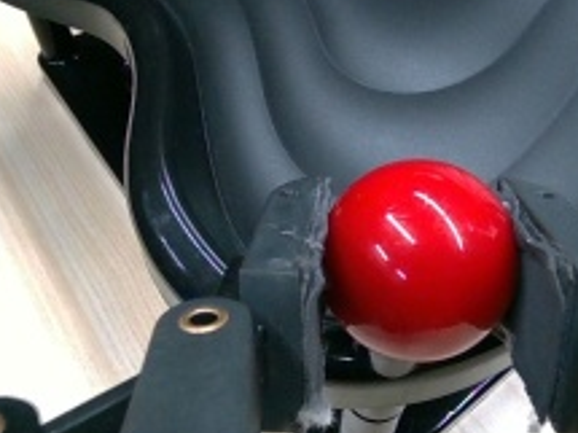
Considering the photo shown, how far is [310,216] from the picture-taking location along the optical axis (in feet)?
0.295

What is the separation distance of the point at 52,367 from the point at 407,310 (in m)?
0.185

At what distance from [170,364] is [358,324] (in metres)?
0.033

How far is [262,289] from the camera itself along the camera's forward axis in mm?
74

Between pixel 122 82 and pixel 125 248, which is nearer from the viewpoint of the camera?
pixel 125 248

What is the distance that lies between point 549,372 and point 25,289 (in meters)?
0.224

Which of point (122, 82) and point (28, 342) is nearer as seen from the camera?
point (28, 342)

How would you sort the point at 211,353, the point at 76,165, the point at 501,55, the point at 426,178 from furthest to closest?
the point at 76,165 → the point at 501,55 → the point at 426,178 → the point at 211,353

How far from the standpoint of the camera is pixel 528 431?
0.683 feet

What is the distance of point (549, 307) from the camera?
0.243 ft

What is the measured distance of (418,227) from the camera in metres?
0.084

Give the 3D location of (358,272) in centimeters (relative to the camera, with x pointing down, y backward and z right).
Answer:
(0.8, -8.6, 1.1)

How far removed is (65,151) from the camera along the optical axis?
0.292 meters

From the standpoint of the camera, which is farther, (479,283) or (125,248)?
(125,248)

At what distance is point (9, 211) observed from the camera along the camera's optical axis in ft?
0.895

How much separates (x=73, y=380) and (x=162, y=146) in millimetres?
124

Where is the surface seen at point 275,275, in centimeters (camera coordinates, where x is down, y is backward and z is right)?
(0.7, -7.4, -0.1)

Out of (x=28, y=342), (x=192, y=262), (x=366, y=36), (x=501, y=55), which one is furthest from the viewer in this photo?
(x=28, y=342)

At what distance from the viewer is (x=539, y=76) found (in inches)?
5.70

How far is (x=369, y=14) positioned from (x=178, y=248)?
0.333ft

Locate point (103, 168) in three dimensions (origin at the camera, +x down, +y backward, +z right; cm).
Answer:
(-2.3, -28.7, -8.6)

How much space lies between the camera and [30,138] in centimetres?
29.8

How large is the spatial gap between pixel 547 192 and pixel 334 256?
0.037m
